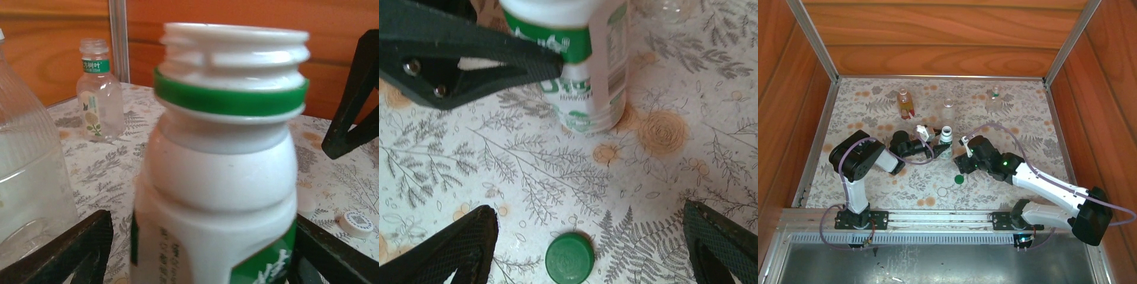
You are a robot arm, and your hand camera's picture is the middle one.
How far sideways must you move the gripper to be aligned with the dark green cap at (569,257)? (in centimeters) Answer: Approximately 1.5 cm left.
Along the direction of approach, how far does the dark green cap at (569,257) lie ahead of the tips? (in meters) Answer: Approx. 0.066 m.
